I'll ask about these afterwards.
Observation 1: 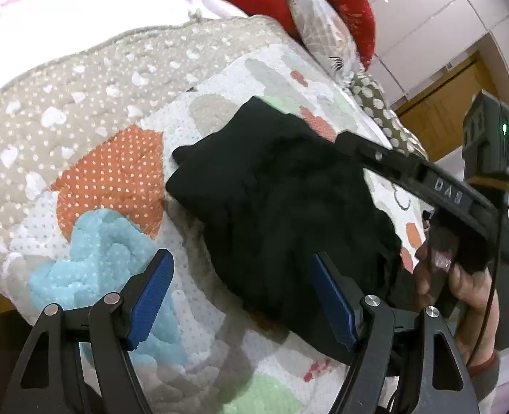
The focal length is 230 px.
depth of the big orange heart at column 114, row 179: 11.5 cm
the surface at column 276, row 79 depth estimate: 33.0 cm
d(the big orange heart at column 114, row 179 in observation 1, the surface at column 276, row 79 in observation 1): 31.3 cm
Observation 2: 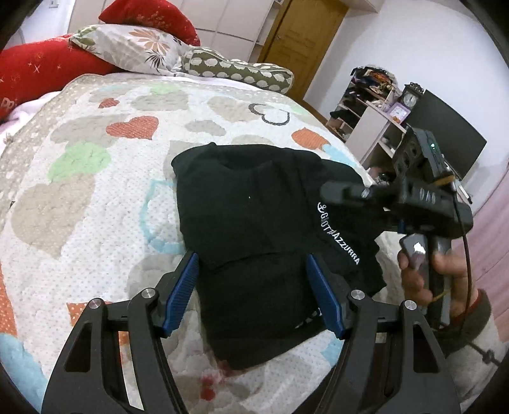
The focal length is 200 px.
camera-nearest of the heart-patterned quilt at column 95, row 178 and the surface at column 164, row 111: the heart-patterned quilt at column 95, row 178
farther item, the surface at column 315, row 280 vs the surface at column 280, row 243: the surface at column 280, row 243
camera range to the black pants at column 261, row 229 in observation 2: 14.2 cm
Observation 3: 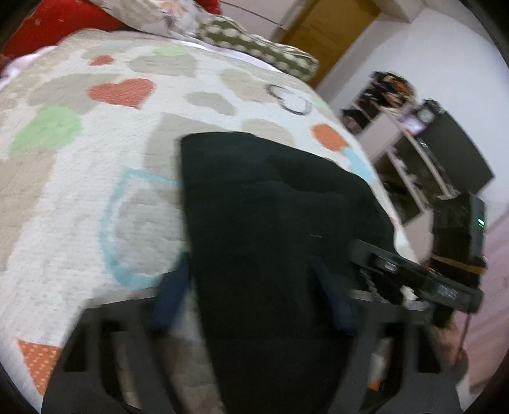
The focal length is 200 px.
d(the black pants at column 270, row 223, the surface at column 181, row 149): 10.4 cm
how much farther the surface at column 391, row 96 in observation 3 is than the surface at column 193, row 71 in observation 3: 109.9 cm
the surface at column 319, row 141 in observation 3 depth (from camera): 31.3 cm
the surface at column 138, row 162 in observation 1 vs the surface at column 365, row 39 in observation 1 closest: the surface at column 138, row 162 in observation 1
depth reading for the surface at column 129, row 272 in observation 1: 10.7 cm
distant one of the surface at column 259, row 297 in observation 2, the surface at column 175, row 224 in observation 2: the surface at column 175, row 224 in observation 2
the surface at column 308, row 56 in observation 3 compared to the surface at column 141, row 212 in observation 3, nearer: the surface at column 141, row 212 in observation 3
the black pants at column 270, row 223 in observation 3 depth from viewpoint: 11.0 cm
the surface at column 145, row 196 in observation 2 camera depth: 17.7 cm
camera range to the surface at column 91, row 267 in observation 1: 9.3 cm
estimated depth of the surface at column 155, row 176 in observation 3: 13.7 cm
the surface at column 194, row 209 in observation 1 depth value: 12.9 cm
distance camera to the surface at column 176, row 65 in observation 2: 52.7 cm
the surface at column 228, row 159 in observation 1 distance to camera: 14.5 cm
